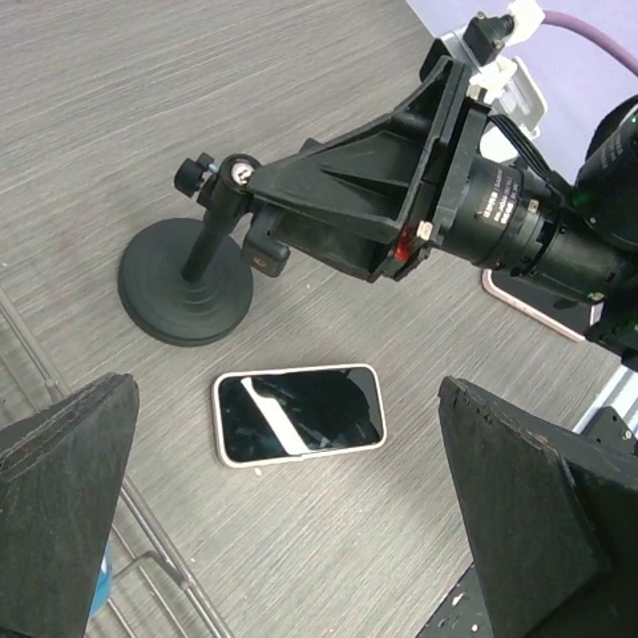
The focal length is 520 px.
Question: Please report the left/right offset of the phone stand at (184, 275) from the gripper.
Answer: 8.6 cm to the left.

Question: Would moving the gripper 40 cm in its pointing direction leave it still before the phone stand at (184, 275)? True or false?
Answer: False.

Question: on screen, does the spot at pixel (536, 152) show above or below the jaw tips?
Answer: Above.

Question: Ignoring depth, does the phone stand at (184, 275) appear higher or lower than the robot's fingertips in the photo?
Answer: Higher.

